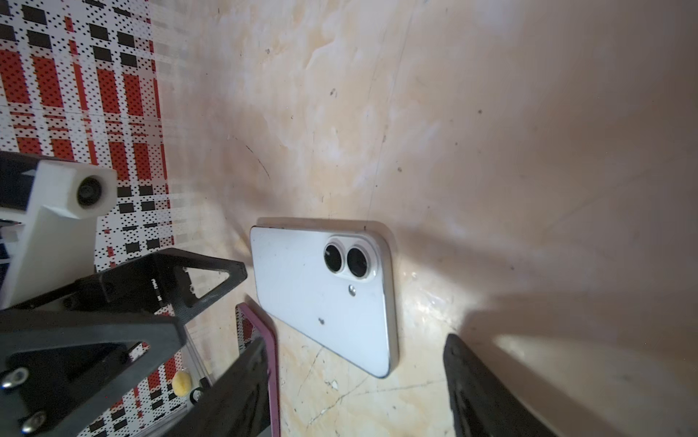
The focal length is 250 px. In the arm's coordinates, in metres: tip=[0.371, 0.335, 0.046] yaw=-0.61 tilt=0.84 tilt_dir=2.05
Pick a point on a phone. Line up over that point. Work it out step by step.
Phone: pixel (323, 274)
Where the gripper would land: (399, 319)
Offset right in the picture ~ -0.050 m
Offset up in the picture ~ 0.010 m
Picture right, in the arm's axes = (cos(yaw), sin(yaw)) = (cos(-0.61), sin(-0.61)) = (0.820, -0.573)
Picture up, in the arm's axes = (-sin(yaw), cos(yaw)) = (0.573, 0.820)
Move = offset right * picture right + offset up * picture up = -0.050 * (0.820, -0.573) + 0.010 * (0.573, 0.820) = (-0.035, 0.037) m
Target = tip + move = (0.371, 0.335) + (-0.035, 0.037) = (0.336, 0.372) m
Distance to move = sqrt((-0.035)**2 + 0.037**2) = 0.051 m
Lined up before the move (within 0.02 m)? 0.051 >= 0.02, so no
